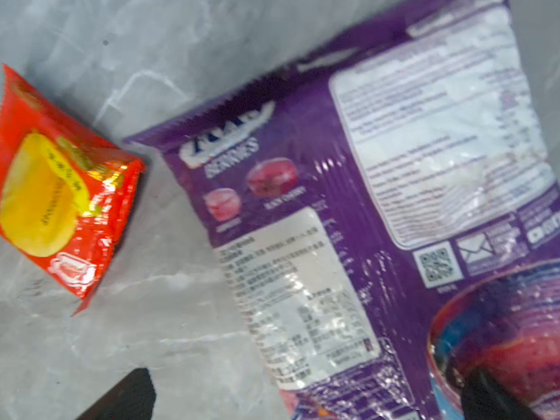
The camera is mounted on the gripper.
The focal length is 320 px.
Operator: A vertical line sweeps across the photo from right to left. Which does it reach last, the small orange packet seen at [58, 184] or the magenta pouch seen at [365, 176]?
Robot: The small orange packet
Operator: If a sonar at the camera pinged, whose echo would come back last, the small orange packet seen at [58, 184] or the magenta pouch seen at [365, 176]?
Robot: The small orange packet
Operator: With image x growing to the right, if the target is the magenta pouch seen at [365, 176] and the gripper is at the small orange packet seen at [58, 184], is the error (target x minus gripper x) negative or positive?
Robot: Positive
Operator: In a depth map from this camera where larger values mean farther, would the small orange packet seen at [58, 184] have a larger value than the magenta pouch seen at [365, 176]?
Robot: Yes
